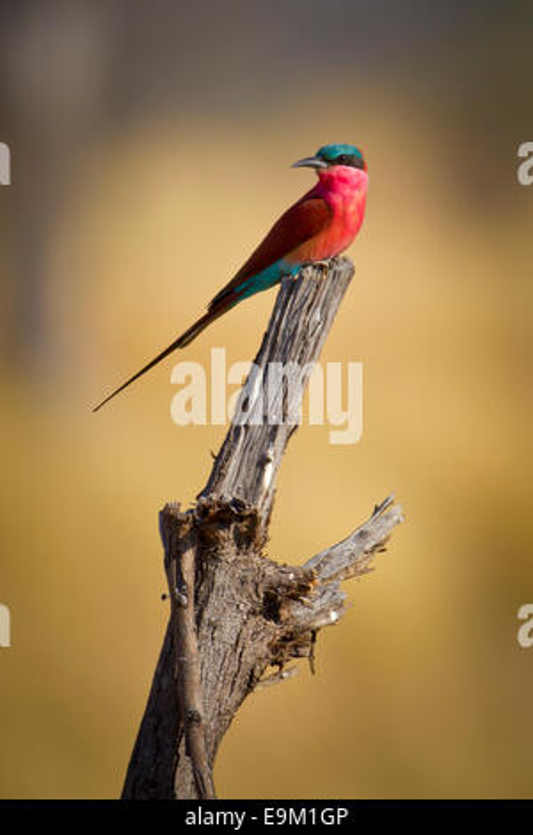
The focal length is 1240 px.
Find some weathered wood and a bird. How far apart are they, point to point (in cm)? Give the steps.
Weathered wood: at (240, 569), depth: about 94.1 cm
Bird: at (292, 238), depth: about 118.8 cm
Gap in the image plane: about 28.9 cm
Depth gap = 118.8 - 94.1 = 24.7 cm
Total distance = sqrt(gap in the image plane^2 + depth gap^2) = sqrt(28.9^2 + 24.7^2) = 38.0 cm
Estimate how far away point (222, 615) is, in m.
0.933
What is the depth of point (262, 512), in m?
0.952
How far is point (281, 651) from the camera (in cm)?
96.0
